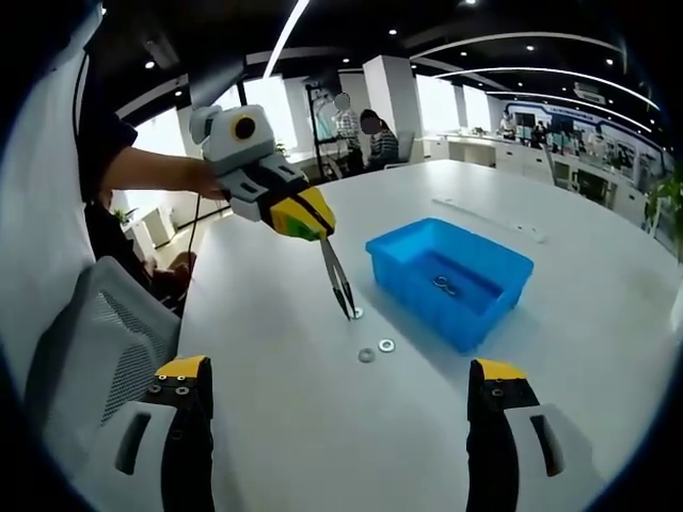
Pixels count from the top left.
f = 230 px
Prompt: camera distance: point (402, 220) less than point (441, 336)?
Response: no

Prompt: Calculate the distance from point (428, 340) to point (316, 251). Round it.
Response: around 24 centimetres

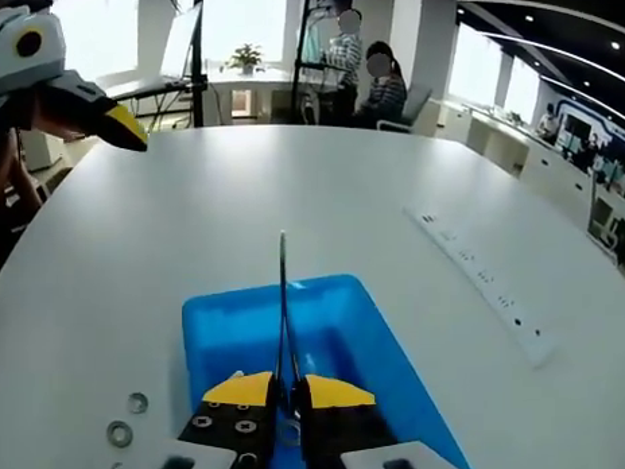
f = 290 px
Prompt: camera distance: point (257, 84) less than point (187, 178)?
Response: no

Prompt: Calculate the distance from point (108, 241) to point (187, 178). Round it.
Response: around 18 centimetres

